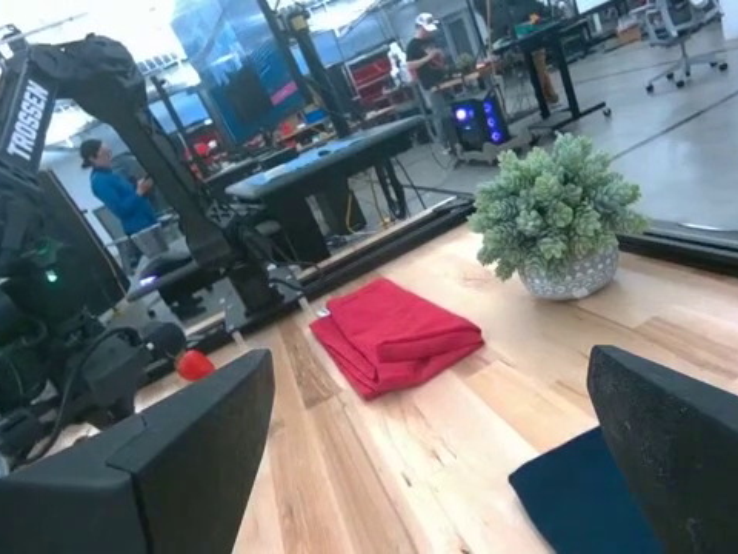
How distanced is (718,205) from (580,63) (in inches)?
144.16

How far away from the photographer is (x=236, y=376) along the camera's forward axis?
9.1cm

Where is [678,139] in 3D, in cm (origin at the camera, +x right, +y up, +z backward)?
(205.4, 91.3, -322.5)

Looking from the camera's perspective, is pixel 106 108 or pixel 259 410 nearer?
pixel 259 410

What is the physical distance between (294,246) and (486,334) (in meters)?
0.793

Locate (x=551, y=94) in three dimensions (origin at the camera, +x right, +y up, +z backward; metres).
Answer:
(1.603, 1.602, -4.330)

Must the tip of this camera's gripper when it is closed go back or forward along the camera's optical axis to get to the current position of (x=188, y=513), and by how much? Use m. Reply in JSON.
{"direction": "back", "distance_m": 0.037}

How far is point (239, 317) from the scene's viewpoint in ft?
2.498

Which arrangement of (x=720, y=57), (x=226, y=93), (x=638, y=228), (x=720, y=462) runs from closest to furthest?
(x=720, y=462)
(x=638, y=228)
(x=226, y=93)
(x=720, y=57)

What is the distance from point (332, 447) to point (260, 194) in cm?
84.0

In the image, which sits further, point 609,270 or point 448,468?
point 609,270

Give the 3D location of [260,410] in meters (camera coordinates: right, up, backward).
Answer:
(-0.021, -0.026, -0.097)

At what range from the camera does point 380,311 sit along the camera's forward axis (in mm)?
605

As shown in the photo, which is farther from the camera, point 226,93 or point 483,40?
point 483,40

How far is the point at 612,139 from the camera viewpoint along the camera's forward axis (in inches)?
149.37

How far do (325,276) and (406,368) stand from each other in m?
0.386

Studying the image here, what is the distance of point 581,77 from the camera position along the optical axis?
5.047m

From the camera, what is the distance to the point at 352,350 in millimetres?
545

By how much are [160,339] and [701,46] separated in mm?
5796

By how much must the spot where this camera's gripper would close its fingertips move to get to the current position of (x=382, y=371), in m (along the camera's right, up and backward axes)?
(-0.002, -0.066, -0.343)

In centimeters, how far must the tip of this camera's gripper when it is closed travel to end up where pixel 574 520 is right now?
21.0

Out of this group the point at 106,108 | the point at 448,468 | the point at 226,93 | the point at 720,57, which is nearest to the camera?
the point at 448,468

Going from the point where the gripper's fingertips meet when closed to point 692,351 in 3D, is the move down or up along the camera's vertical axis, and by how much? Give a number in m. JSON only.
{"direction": "down", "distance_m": 0.034}

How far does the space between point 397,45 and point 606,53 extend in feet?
8.203

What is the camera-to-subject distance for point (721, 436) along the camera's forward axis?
0.221ft

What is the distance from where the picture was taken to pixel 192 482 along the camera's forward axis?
7.2cm

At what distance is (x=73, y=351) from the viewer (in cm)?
45.4
